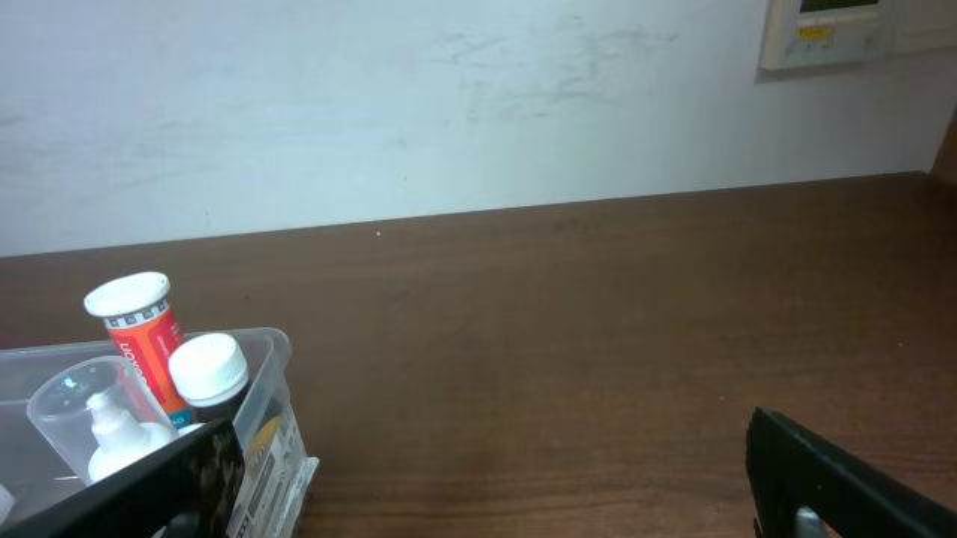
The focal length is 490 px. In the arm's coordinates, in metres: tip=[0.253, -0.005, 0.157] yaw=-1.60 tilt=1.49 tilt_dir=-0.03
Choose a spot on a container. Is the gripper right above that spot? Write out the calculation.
Container: at (38, 477)
Where the gripper would land: below the picture
Gap right in the picture ≈ -0.299 m
Gap up in the picture ≈ 0.138 m
Picture right, in the arm's axes = (cos(yaw), sin(yaw)) = (cos(-1.60), sin(-1.60)) = (-0.029, -1.000)
Picture up, in the arm's axes = (-sin(yaw), cos(yaw)) = (1.000, -0.029)
Move = gap right × picture right + gap up × picture up = -0.299 × (-0.029, -1.000) + 0.138 × (1.000, -0.029) = (0.147, 0.295) m
Target = tip + move = (0.253, -0.005) + (0.147, 0.295) = (0.400, 0.290) m
Distance to move = √(0.147² + 0.295²) = 0.330 m
Lined up (within 0.02 m)? 0.330 ≥ 0.02, so no
